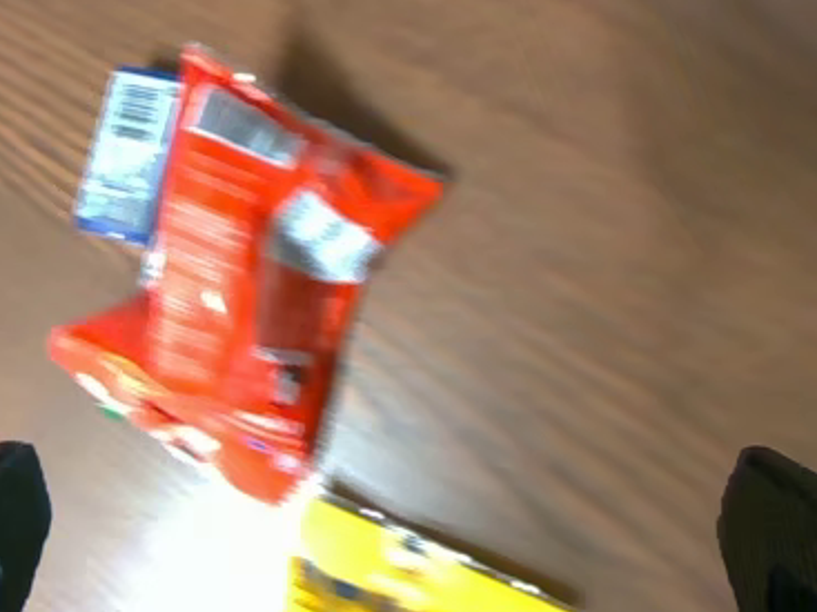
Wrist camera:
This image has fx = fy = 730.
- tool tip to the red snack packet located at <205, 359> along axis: 15.3 cm
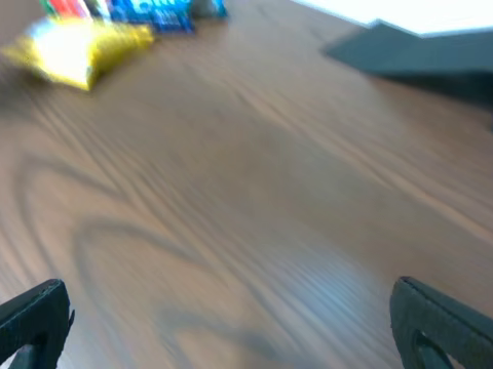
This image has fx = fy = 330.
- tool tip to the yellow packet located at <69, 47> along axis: 31.7 cm
